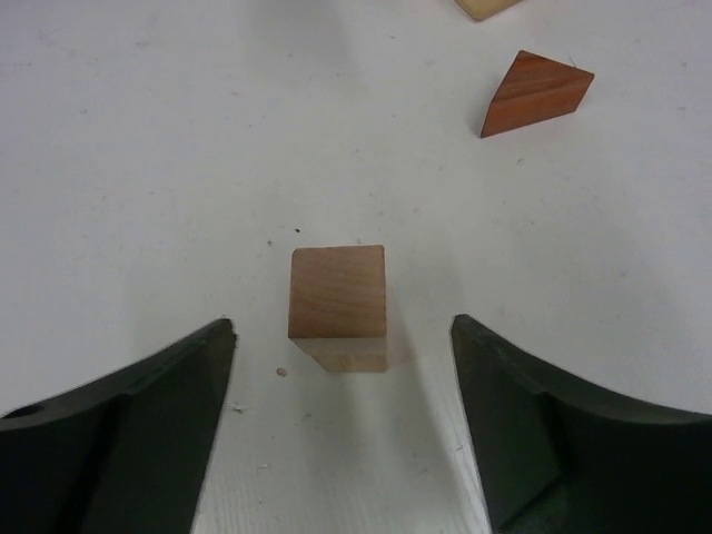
How far do the fingertips need to slide left or right to match up with the small tan block at (337,292), in millimetres?
Left: 1 millimetre.
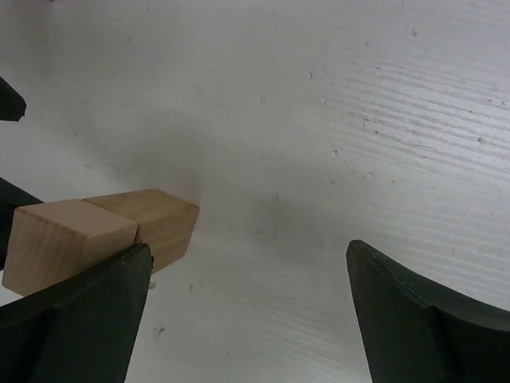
How far do the fingertips need to slide left or right to match up with the small tan block at (59,238)?
(A) right: 60 millimetres
(B) left: 60 millimetres
(B)
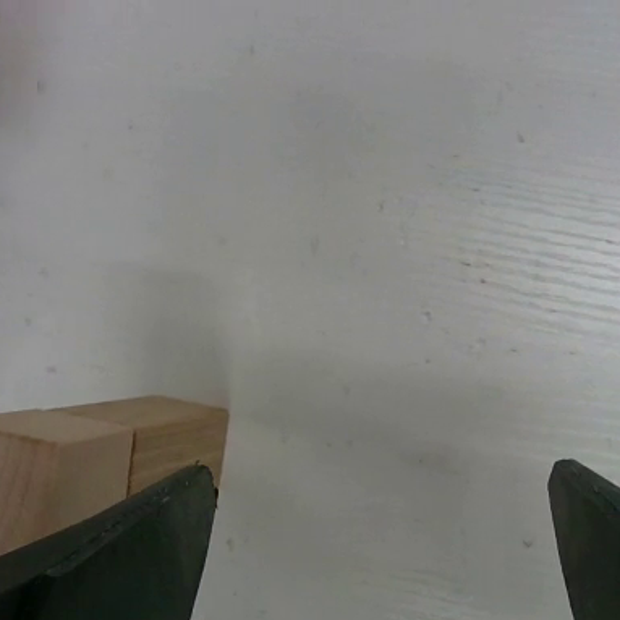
How far do the fingertips need to slide left or right to match up with the small tan block at (23,476)?
(A) right: 79 millimetres
(B) left: 79 millimetres
(B)
